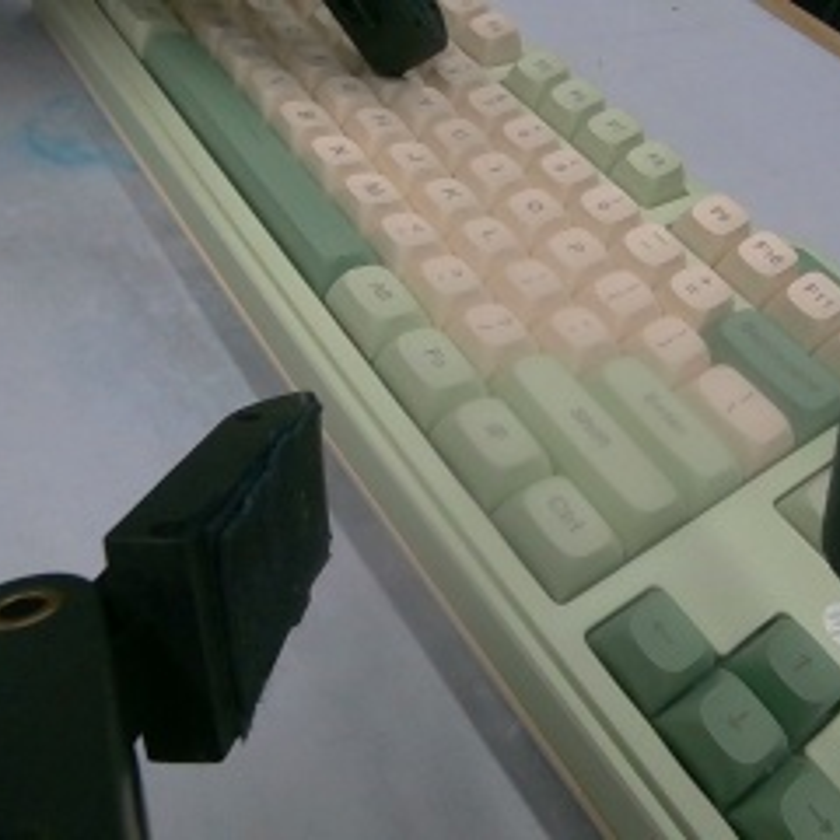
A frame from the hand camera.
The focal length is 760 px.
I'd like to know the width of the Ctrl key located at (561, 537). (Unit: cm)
1.7 cm
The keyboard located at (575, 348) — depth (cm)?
18.1 cm
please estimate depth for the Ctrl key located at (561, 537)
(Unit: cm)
14.7 cm
